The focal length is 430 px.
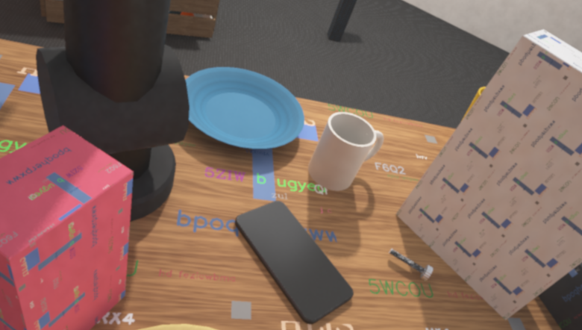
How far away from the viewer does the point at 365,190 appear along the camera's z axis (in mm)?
632

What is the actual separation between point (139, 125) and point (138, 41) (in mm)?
88

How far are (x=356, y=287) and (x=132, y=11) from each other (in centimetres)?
37.1

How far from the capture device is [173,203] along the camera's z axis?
51.9cm

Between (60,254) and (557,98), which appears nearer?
(60,254)

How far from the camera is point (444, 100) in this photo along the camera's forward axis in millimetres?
2355

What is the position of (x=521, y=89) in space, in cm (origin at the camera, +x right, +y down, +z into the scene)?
(23.7, -7.8, 44.1)

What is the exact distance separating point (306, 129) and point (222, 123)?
136 mm

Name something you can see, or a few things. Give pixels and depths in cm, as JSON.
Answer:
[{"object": "mug", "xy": [341, 154], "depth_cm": 56.9}, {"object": "bolt", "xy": [423, 270], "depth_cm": 54.1}, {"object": "phone", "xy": [294, 261], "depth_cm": 49.9}, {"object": "plate", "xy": [243, 107], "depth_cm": 68.1}]

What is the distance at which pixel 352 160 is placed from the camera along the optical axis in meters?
0.574

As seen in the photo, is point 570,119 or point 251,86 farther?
point 251,86

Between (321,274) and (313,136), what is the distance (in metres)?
0.256

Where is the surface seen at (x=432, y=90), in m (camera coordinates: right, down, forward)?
(0.787, -0.413, 2.395)

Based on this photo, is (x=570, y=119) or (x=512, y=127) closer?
(x=570, y=119)

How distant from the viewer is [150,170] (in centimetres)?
49.8

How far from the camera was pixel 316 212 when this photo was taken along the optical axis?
0.575 m

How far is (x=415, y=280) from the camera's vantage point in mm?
542

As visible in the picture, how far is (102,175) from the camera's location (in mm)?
297
